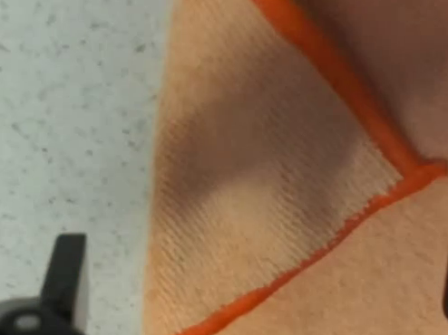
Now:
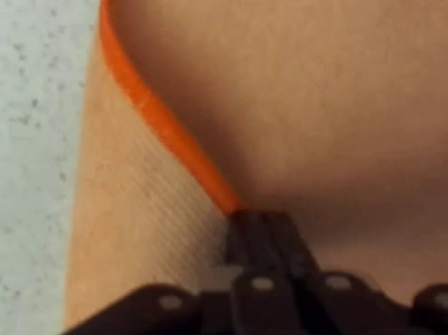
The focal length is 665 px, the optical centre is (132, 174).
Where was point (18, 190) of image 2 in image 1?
out of view
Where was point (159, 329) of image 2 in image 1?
on the gripper
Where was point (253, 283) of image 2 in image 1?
on the gripper
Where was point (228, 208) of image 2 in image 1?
moved
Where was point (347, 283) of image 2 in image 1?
on the gripper
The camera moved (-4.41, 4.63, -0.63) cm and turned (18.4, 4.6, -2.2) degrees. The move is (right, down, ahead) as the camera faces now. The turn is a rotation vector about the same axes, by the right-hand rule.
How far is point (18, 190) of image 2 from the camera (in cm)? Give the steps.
Same point in image 1: out of view, so can't triangulate
Depth ≈ 18.8 cm
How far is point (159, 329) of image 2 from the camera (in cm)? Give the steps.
Same point in image 1: it moves with the camera, so can't triangulate
Depth ≈ 11.3 cm
